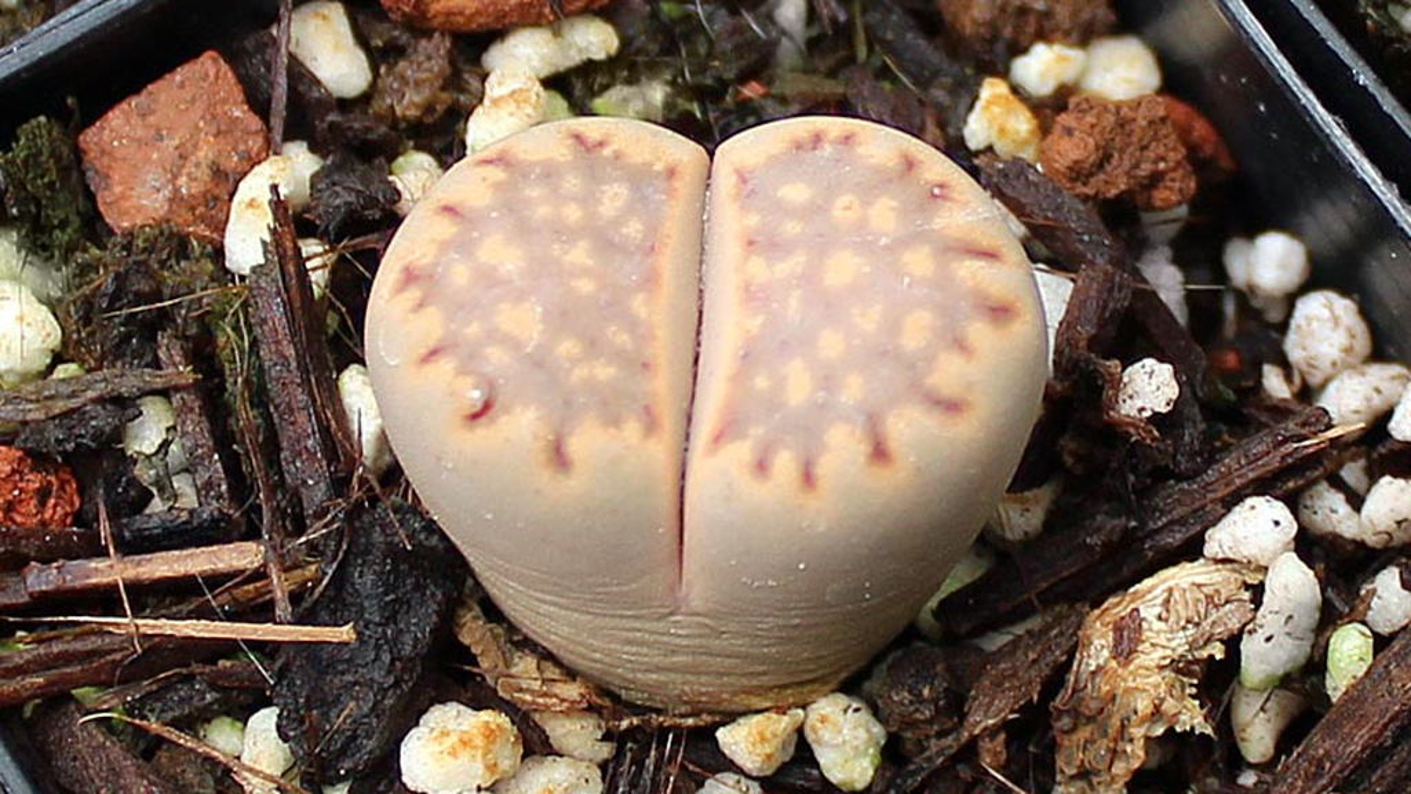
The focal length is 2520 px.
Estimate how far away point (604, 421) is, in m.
0.083
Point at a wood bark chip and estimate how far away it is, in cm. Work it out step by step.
Pixel: (1149, 532)
Edge pixels: (943, 623), (1341, 437)
Size in pixels = sqrt((1341 - 943)^2 + (623 - 437)^2) = 439 px
True size ≈ 1.7 cm
Depth = focal length * true size / size in pixels = 2520 * 1.7 / 439 = 9.8 cm
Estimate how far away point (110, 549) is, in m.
0.099
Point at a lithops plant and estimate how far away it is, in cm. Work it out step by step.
Pixel: (706, 390)
Edge pixels: (372, 374), (1034, 412)
Size in pixels = sqrt((1034 - 372)^2 + (412 - 374)^2) = 663 px
True size ≈ 2.2 cm
Depth = focal length * true size / size in pixels = 2520 * 2.2 / 663 = 8.4 cm
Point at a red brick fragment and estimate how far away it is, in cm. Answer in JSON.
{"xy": [175, 152], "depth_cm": 10.5}
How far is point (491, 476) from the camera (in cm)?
8.4
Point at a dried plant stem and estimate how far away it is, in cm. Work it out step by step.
Pixel: (215, 630)
Edge pixels: (37, 619), (356, 636)
Size in pixels = sqrt((356 - 37)^2 + (636 - 619)^2) = 319 px
True size ≈ 1.2 cm
Depth = focal length * true size / size in pixels = 2520 * 1.2 / 319 = 9.5 cm
